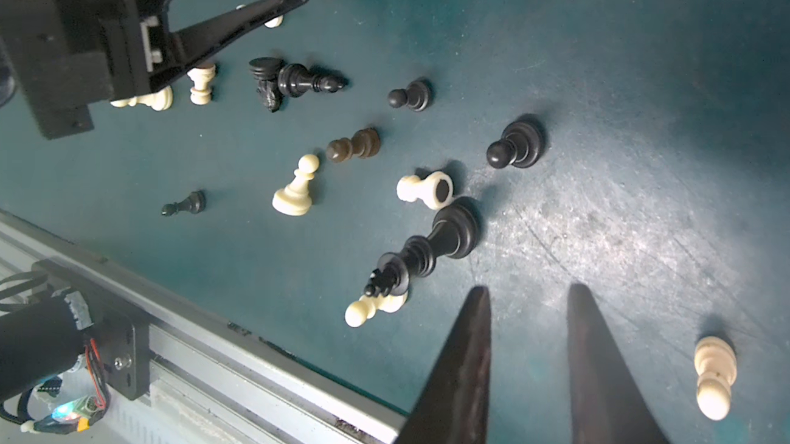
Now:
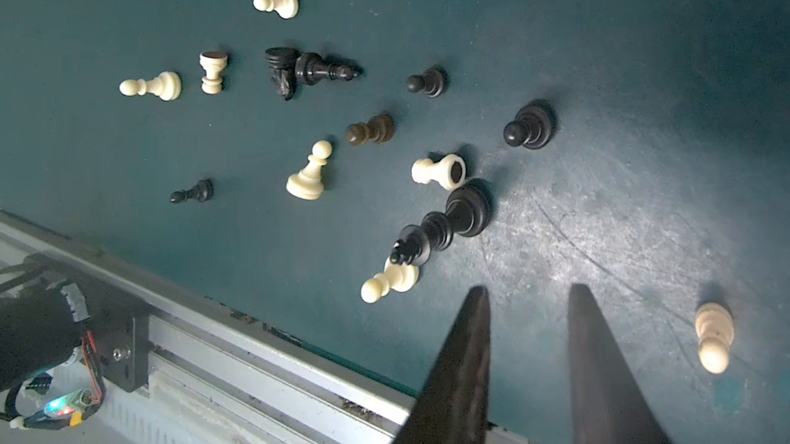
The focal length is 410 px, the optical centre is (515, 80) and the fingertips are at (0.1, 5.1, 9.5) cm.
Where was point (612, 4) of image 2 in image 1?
[603, 12]
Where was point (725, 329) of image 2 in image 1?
[727, 368]
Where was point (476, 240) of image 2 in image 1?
[465, 261]
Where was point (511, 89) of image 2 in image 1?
[498, 103]
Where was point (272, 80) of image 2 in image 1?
[258, 92]
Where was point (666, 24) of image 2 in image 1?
[662, 34]
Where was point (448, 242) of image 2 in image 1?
[431, 268]
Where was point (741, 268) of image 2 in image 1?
[745, 300]
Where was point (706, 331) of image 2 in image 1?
[705, 370]
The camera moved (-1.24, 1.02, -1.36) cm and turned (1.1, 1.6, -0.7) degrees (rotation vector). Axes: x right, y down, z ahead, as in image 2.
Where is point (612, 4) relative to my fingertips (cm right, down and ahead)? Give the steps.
Same point in image 1: (603, 12)
Lens distortion: small
Corrected for the turn = (603, 12) rotated by (-1.1, -1.6, 0.7) degrees = (592, 21)
Parallax in x = 592 − 612 = -20 px
Pixels from centre = 592 − 515 = 77 px
Depth = (focal length × move right − pixels from centre × move ahead) ÷ parallax = (410 × (-1.24) − 77 × (-1.36)) ÷ (-20) = (-508.4 − (-104.72)) ÷ (-20) = -403.68 ÷ (-20) = 20.2 cm
Right of the camera ≈ 4.7 cm
Down from the camera ≈ -3.4 cm
Offset = (right, down, depth) − fingertips = (4.7, -3.4, 20.2) − (0.1, 5.1, 9.5) = (4.6, -8.5, 10.7) cm
Between the fingers? no
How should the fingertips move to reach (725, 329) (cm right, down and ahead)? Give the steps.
Same point in image 1: (727, 368)
Lens distortion: small
Corrected for the turn = (727, 368) rotated by (-1.1, -1.6, 0.7) degrees = (712, 378)
Parallax in y = 378 − 329 = 49 px
Pixels from centre = 378 − 80 = 298 px
Depth = (focal length × move down − pixels from centre × move ahead) ÷ parallax = (410 × 1.02 − 298 × (-1.36)) ÷ 49 = (418.2 − (-405.28)) ÷ 49 = 823.48 ÷ 49 = 16.8 cm
Right of the camera ≈ 8.6 cm
Down from the camera ≈ 9.5 cm
Offset = (right, down, depth) − fingertips = (8.6, 9.5, 16.8) − (0.1, 5.1, 9.5) = (8.5, 4.4, 7.3) cm
Between the fingers? no
